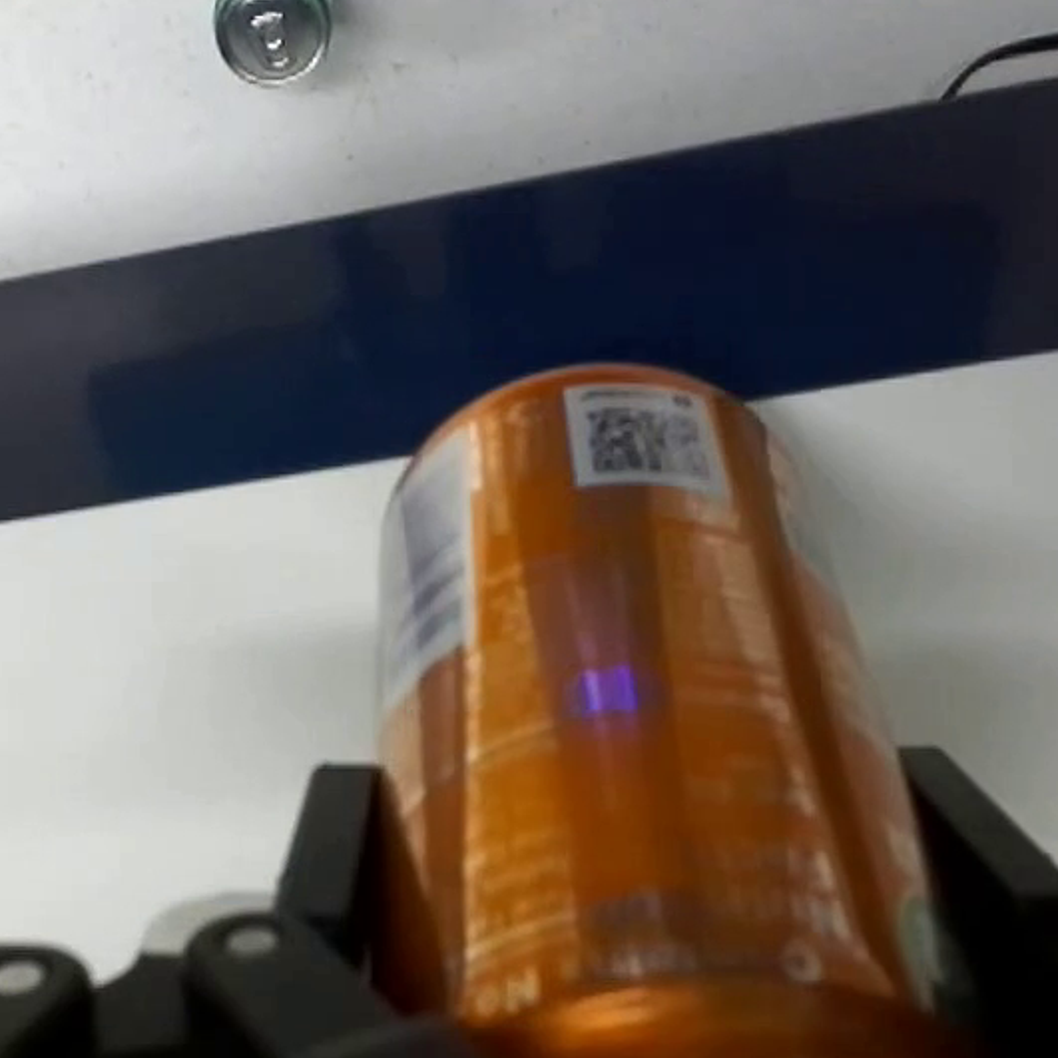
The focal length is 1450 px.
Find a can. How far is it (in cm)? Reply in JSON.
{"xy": [632, 632], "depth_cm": 14.6}
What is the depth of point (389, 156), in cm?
85.5
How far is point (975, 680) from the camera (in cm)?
22.5
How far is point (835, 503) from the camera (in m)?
0.203
